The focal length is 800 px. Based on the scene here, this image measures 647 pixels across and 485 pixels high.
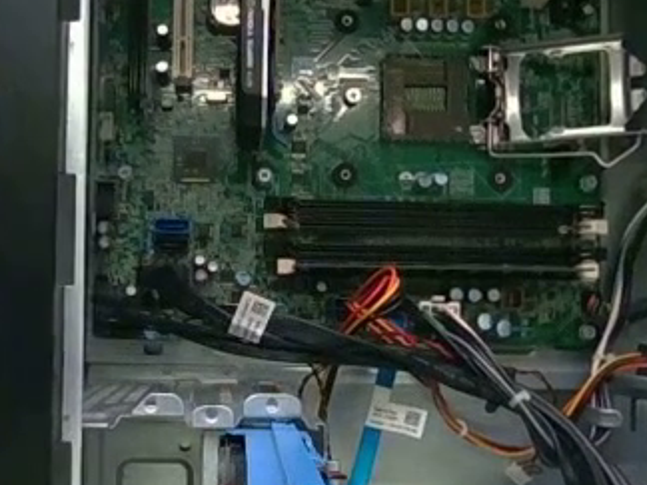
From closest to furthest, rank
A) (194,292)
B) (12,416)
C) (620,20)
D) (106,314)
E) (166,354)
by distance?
(12,416), (194,292), (106,314), (166,354), (620,20)

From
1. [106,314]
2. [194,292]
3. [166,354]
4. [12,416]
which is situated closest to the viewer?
[12,416]

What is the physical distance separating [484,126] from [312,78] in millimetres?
85

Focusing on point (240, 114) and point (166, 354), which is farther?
point (166, 354)

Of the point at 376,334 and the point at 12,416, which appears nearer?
the point at 12,416

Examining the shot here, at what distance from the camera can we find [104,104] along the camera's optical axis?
371 millimetres

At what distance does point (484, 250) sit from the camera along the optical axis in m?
0.382

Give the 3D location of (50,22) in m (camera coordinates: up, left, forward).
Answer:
(0.061, 0.076, 0.217)

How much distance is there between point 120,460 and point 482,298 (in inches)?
7.48

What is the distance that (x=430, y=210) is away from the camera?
0.381 m

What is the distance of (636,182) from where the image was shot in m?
0.413

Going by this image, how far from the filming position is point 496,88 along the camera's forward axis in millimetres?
392

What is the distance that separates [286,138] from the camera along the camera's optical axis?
38.3 centimetres

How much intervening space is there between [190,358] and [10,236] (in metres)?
0.176

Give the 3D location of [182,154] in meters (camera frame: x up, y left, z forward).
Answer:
(0.041, 0.067, 0.374)

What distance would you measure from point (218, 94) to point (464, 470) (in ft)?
0.719

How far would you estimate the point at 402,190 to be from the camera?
1.272ft

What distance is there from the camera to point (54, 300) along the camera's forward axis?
8.37 inches

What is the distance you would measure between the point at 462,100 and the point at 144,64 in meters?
0.152

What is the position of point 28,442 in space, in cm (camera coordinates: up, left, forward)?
(-5.5, 8.1, 20.7)

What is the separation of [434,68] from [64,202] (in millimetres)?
227

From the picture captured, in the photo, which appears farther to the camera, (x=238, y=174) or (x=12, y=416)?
(x=238, y=174)

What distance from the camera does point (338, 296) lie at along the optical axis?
374mm
